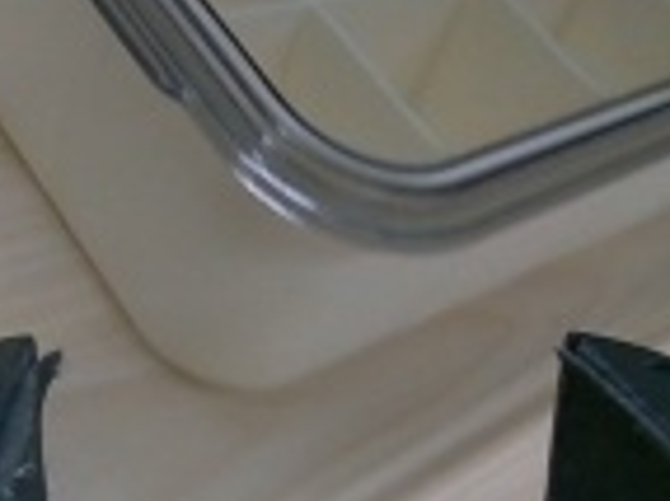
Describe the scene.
A clear-rimmed container with pale dividers inside sits on a cream-coloured base with rounded corners. The base rests on a light wood-grain surface. Two dark gripper fingers show at the lower left and right edges.
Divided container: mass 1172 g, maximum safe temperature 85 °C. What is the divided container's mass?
1172 g
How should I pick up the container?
Grip its rim gently, keeping it level.
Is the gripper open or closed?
The gripper is open, with its two fingers well apart.
Which sits further from the lens, the surface at [316, 320] or the surface at [644, 358]?
surface at [316, 320]
Which is more close to camera, the surface at [250, 105] or the surface at [386, 353]?
surface at [250, 105]
How far away from the viewer does the box at [428, 44] sit, in centimetres? Just the number.
26.2
